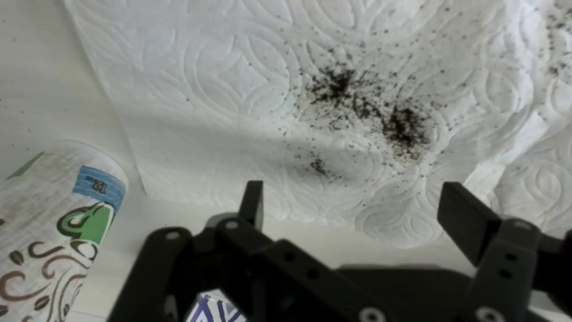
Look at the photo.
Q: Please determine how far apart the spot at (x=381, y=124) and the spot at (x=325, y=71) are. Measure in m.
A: 0.042 m
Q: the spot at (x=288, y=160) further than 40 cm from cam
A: no
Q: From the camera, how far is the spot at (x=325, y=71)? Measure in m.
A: 0.157 m
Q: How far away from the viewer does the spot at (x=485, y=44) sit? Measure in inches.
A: 5.4 in
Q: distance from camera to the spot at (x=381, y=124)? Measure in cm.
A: 17.2 cm
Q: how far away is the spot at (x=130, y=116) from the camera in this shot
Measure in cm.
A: 19.7 cm
